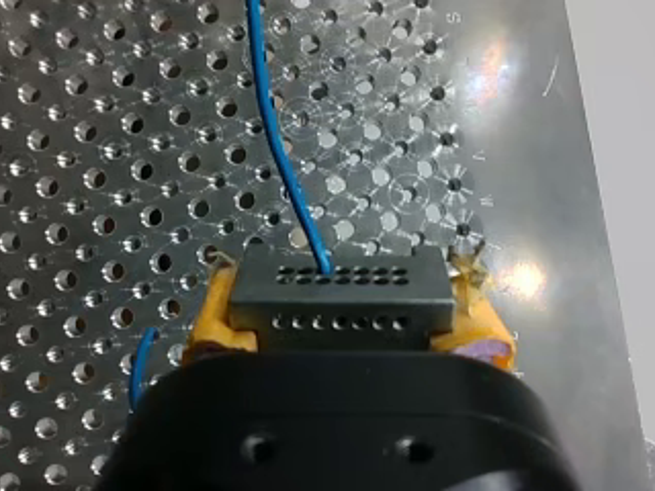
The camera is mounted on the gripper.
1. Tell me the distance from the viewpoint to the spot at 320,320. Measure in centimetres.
12.0 centimetres
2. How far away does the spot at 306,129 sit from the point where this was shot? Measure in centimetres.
27.8 centimetres
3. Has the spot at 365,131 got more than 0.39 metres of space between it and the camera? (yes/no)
no
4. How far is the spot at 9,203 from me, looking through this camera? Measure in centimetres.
27.1 centimetres
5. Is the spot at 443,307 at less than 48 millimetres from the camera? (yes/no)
no
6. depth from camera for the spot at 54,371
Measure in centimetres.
27.5 centimetres
